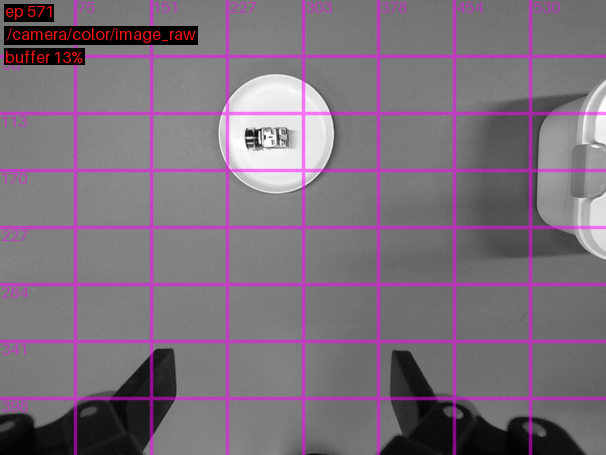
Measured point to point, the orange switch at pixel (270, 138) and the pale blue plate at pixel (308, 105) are 82 mm apart.
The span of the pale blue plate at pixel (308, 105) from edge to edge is 186 mm.
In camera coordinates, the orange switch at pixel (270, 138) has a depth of 582 mm.
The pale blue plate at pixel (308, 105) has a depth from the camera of 584 mm.
